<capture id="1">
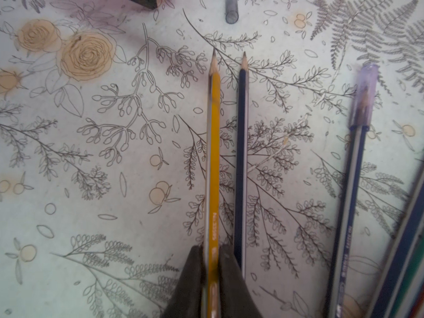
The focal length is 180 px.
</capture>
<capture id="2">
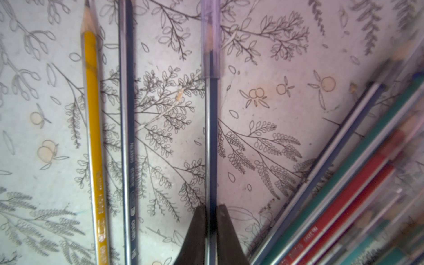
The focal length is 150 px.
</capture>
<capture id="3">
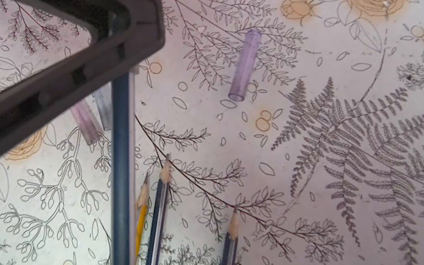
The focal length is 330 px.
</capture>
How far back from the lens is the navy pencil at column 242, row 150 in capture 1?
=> It's 11.3 cm away.
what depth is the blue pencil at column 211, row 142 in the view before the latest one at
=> It's 9.0 cm away.
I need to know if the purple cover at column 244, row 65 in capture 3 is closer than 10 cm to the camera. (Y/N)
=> N
